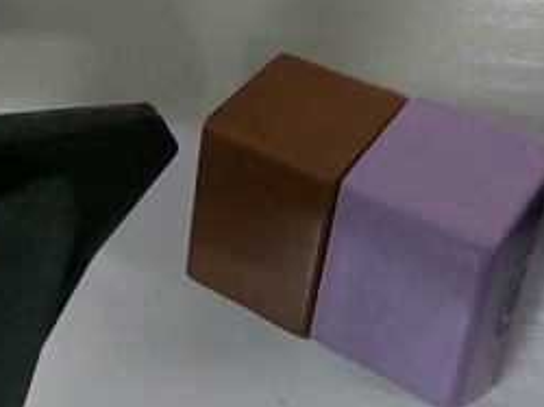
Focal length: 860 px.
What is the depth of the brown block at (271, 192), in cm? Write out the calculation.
Physical size ≈ 4.7 cm
Edge pixels: (228, 297), (323, 68)
Apparent size = √((323 − 228)² + (297 − 68)²) = 248 px
Depth = focal length × physical size ÷ apparent size = 860 × 4.7 ÷ 248 = 16.3 cm
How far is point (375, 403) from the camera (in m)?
0.18
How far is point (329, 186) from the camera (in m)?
0.14
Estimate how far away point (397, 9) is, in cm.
15.8
